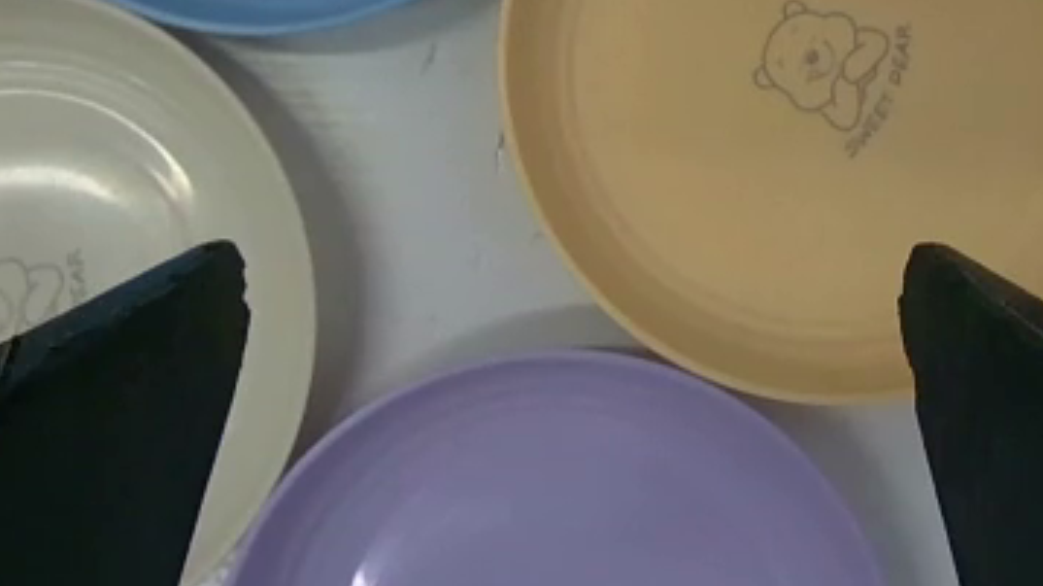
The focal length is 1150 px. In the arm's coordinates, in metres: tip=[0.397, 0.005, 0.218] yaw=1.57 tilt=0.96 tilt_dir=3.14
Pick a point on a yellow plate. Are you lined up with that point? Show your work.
Yellow plate: at (834, 16)
Going straight down, the gripper lands at: (594, 246)
Gap right in the picture ≈ 0.074 m
Gap up in the picture ≈ 0.071 m
Picture right, in the arm's axes = (cos(yaw), sin(yaw)) = (cos(1.57), sin(1.57)) = (0.001, 1.000)
Picture up, in the arm's axes = (-sin(yaw), cos(yaw)) = (-1.000, 0.001)
Move = gap right × picture right + gap up × picture up = 0.074 × (0.001, 1.000) + 0.071 × (-1.000, 0.001) = (-0.071, 0.074) m
Goal = tip + move = (0.397, 0.005) + (-0.071, 0.074) = (0.326, 0.079) m
Length of the move = √((-0.071)² + 0.074²) = 0.103 m
Lined up (within 0.02 m)? 0.103 ≥ 0.02, so no
